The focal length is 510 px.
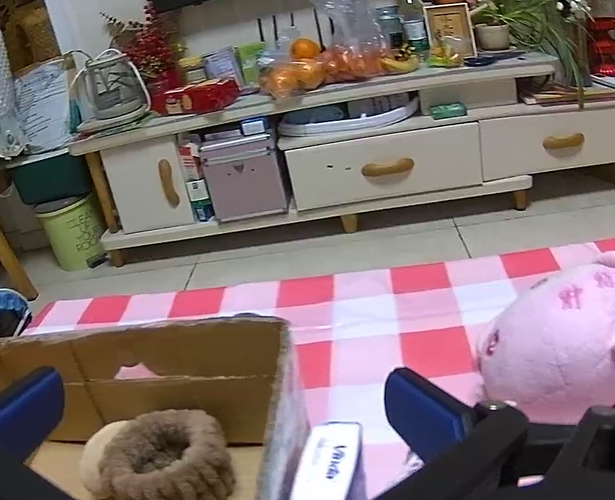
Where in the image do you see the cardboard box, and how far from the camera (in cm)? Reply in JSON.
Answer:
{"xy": [161, 383], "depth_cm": 27.2}

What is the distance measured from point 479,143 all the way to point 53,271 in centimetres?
129.8

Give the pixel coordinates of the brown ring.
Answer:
(166, 460)

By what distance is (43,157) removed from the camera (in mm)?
1312

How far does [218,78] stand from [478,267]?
1030mm

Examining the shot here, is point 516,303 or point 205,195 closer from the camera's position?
point 516,303

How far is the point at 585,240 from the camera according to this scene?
1.124 metres

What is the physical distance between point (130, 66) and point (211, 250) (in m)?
0.563

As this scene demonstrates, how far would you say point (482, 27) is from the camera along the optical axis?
1.220m

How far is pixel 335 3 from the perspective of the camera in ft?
3.561

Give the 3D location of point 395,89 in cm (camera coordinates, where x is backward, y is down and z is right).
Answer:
(-116.0, -37.5, 21.6)

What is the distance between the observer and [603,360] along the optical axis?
0.211m

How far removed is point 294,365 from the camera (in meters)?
0.240

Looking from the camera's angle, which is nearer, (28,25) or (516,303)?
(516,303)

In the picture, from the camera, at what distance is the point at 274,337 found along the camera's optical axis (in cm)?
25.0

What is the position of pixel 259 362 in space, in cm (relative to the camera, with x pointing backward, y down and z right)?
(-25.9, 5.8, -2.4)

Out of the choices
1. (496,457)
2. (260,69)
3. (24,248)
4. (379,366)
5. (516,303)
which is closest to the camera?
(496,457)

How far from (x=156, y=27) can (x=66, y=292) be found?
80.8 cm

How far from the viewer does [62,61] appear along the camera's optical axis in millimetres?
1353
